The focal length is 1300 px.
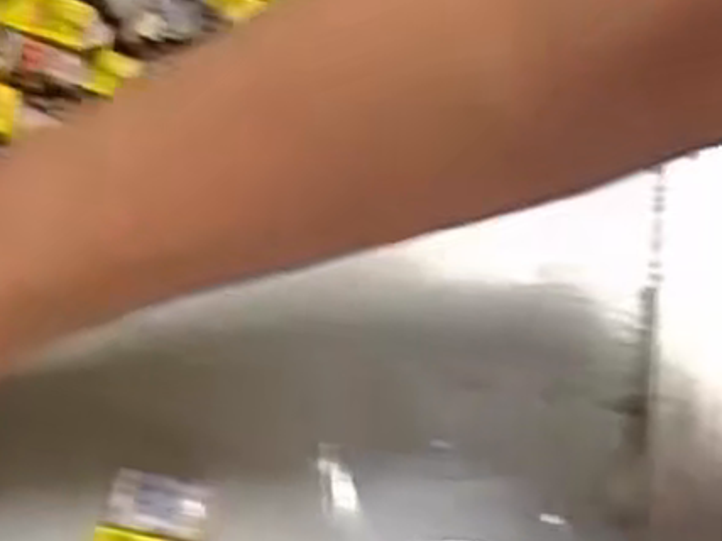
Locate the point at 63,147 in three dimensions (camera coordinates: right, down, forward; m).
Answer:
(-0.067, -0.028, 0.285)

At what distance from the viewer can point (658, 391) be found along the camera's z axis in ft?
1.30

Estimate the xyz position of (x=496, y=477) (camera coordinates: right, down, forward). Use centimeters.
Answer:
(3.7, 5.8, 37.3)

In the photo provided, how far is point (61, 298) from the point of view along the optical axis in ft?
0.96

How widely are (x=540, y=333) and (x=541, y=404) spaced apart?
0.03m

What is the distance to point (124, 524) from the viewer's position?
0.35 metres

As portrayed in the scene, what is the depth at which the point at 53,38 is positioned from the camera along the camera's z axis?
1.333 ft

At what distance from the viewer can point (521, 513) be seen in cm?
37.0

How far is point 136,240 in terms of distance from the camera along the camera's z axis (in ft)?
0.95

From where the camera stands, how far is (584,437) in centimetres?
38.5

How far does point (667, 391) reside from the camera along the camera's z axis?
39.8 cm

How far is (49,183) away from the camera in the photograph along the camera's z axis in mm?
286

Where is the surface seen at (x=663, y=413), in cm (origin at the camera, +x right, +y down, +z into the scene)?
(8.6, 4.1, 39.4)
